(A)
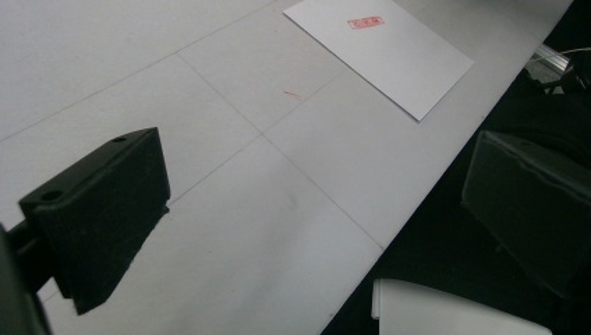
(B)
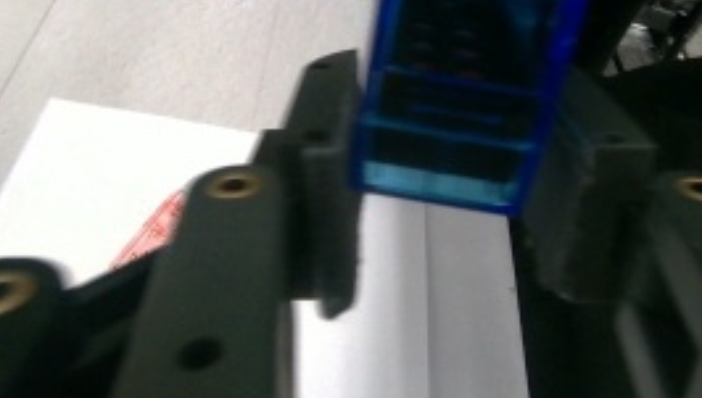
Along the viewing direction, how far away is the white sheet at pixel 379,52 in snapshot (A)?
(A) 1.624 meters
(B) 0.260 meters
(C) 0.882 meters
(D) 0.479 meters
B
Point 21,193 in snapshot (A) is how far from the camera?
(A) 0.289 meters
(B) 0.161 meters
B
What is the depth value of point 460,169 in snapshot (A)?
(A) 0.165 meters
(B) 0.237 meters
B
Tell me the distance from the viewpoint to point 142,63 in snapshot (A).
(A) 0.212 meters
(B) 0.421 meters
A
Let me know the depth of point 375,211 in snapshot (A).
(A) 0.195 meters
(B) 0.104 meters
A
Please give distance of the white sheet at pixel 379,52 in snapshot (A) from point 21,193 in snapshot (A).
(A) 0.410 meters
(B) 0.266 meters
B
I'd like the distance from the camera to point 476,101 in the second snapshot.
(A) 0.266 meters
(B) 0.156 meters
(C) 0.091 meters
C
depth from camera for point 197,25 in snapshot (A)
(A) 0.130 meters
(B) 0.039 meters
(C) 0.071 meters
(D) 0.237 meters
D
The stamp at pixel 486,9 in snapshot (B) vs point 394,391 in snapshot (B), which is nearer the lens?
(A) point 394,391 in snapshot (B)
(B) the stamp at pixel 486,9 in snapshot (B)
B
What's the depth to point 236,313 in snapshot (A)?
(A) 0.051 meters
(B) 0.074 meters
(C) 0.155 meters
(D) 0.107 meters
C
